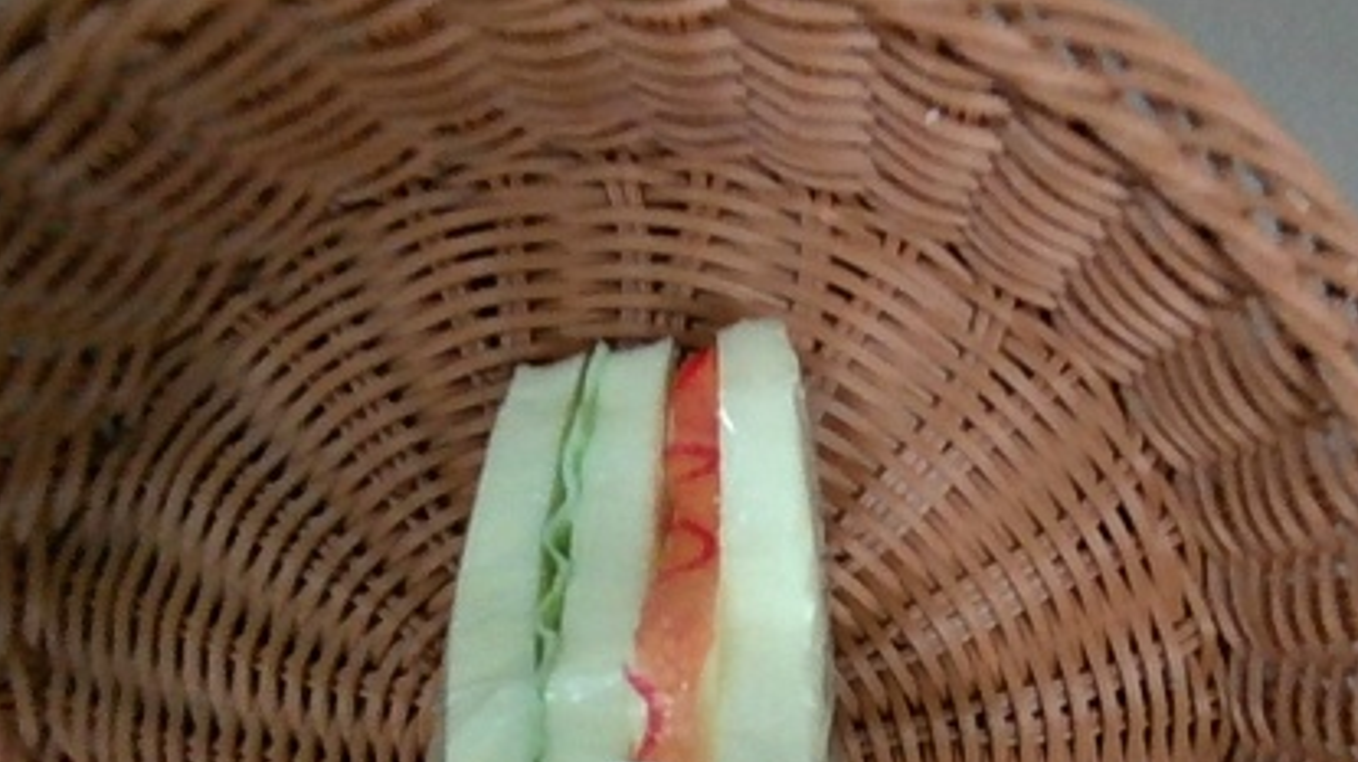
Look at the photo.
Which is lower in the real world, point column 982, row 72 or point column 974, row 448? point column 974, row 448
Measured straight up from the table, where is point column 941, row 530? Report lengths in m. around 0.017 m
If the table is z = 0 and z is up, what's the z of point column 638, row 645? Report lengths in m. around 0.076 m
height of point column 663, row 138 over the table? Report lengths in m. around 0.018 m
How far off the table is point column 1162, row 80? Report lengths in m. around 0.057 m
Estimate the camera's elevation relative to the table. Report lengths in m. around 0.232 m
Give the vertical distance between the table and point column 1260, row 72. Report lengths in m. around 0.000 m
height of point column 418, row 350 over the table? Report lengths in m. around 0.016 m
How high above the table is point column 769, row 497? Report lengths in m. around 0.057 m
